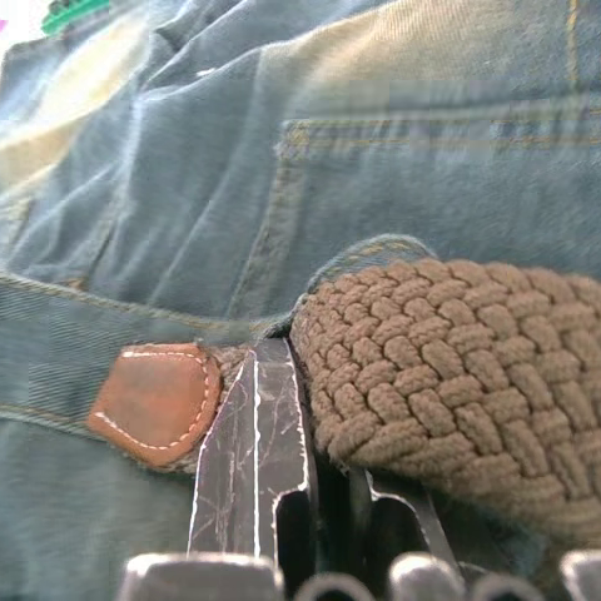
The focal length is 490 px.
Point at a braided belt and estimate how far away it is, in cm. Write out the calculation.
Position in the image: (468, 377)
Opposite edges: (477, 507), (487, 264)
Apparent span = √((487 - 477)² + (507 - 264)²) = 243 px
Physical span ≈ 3.2 cm
Distance = focal length · physical span / apparent span = 490 · 3.2 / 243 = 6.5 cm
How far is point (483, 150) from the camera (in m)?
0.115
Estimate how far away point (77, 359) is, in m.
0.127
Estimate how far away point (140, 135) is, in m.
0.204
